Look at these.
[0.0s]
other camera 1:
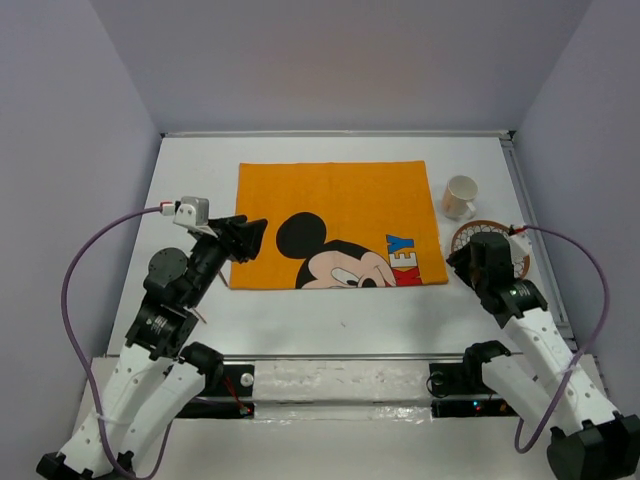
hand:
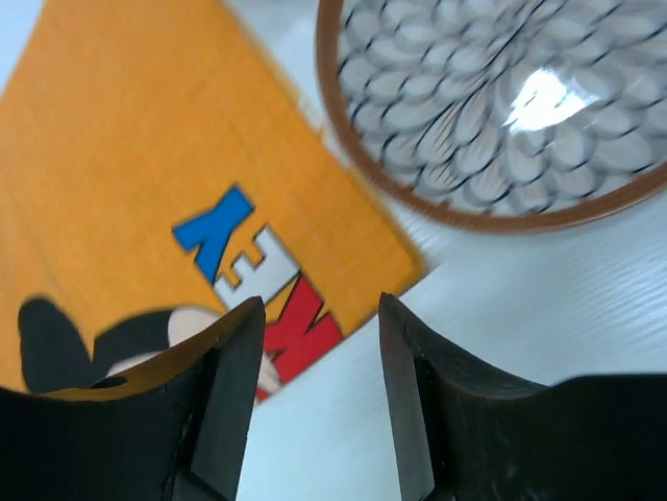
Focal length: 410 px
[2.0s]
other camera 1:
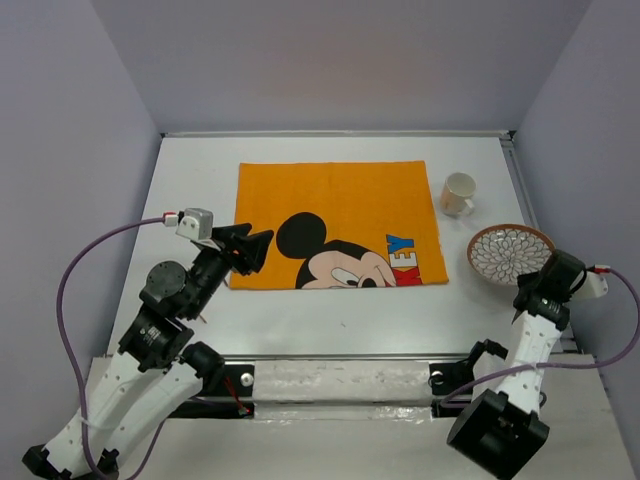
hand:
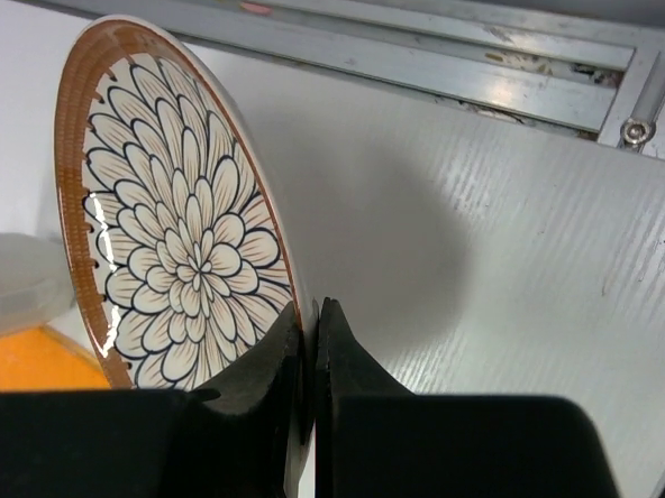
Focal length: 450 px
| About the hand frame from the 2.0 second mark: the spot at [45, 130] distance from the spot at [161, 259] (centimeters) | 22.2 |
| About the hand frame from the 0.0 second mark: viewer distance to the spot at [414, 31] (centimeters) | 23.2 |
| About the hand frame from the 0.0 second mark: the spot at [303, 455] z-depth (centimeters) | 29.9 |
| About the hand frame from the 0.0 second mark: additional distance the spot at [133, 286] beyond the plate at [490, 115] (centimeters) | 13.6 |
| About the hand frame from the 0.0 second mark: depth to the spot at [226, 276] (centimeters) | 31.3 |
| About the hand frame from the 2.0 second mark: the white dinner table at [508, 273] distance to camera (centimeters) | 21.0 |
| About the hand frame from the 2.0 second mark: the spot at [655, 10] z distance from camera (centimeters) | 18.2 |
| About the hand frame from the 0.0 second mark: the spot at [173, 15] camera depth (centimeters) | 31.5 |
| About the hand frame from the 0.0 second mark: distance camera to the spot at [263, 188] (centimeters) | 29.2 |
